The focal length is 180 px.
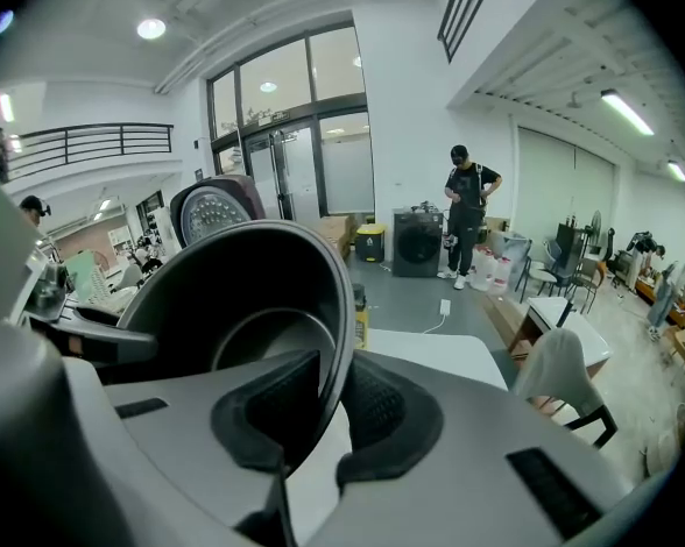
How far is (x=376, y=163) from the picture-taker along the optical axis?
7.761 ft

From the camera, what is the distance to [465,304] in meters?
1.68

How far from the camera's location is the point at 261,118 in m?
2.42

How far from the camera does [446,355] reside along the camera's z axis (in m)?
0.42

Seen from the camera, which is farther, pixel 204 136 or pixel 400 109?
pixel 204 136

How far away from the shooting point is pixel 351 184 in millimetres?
2815

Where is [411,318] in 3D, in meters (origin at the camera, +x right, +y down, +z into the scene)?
(0.664, 0.433, 1.625)

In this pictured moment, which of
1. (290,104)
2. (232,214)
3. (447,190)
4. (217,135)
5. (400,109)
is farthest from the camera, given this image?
(217,135)

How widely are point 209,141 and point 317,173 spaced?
2719mm

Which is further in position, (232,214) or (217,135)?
(217,135)

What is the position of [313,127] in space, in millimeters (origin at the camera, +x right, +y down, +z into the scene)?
(-460, -2506, 2436)

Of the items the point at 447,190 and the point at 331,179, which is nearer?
the point at 447,190

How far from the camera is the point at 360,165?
263.3 cm

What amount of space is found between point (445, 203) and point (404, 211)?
3.035 feet

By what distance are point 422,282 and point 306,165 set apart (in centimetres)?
269.5

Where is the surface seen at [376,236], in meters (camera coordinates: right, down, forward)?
(0.510, -0.539, 2.548)

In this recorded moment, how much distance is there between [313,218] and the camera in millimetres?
3222

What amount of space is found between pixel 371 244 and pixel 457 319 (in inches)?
61.31

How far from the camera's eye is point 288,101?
222.6cm

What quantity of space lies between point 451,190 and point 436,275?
1061 mm

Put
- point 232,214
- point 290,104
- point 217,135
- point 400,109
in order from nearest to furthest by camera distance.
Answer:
1. point 232,214
2. point 400,109
3. point 290,104
4. point 217,135

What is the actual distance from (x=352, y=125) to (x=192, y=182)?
142.08 inches

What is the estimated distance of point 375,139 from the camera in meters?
2.20
